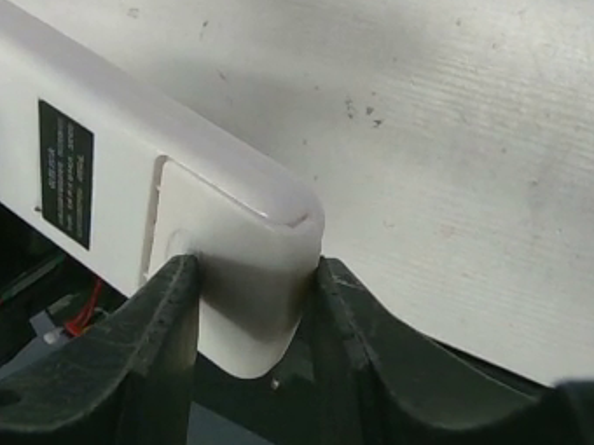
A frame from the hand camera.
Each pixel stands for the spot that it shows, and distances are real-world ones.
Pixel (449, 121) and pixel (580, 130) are 59 millimeters apart.
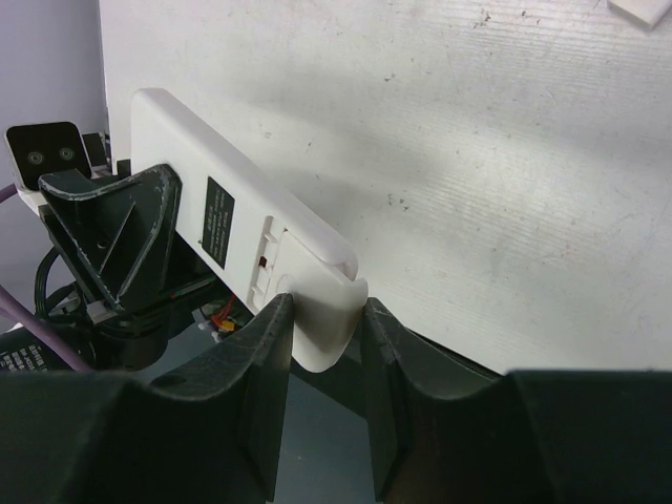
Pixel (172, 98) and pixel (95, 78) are 524 millimeters apart.
